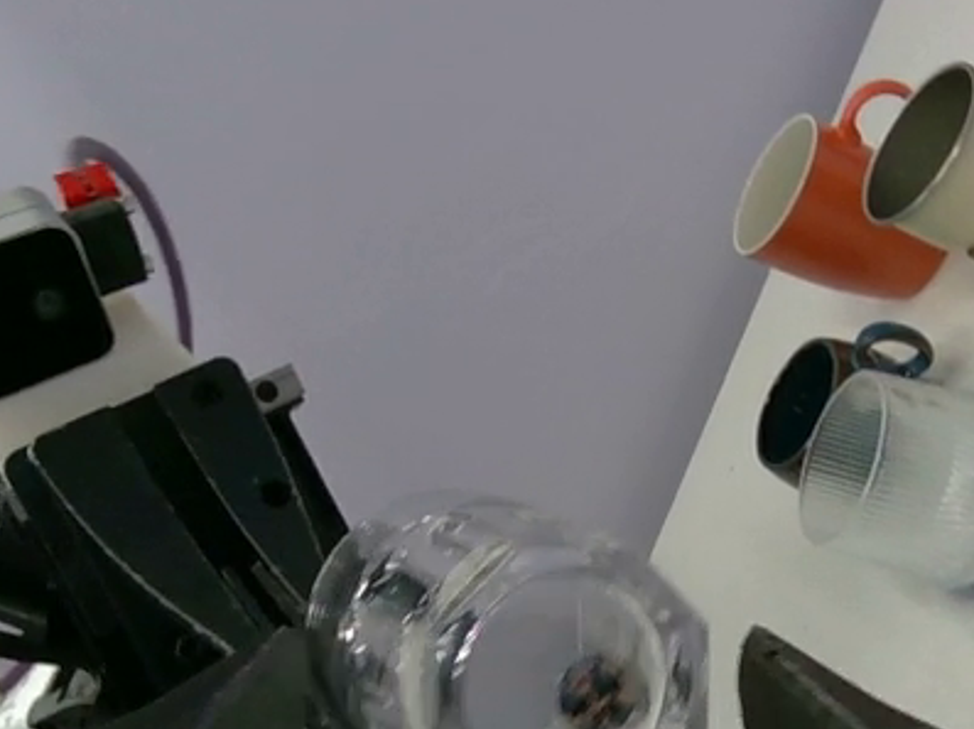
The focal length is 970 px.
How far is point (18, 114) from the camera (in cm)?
69.2
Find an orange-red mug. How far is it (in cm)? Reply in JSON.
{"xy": [798, 224], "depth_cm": 52.1}
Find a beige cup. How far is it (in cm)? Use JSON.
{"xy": [962, 133], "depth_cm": 40.9}
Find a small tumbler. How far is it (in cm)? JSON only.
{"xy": [931, 482], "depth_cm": 38.7}
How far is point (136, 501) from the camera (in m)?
0.219
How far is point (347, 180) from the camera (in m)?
0.743
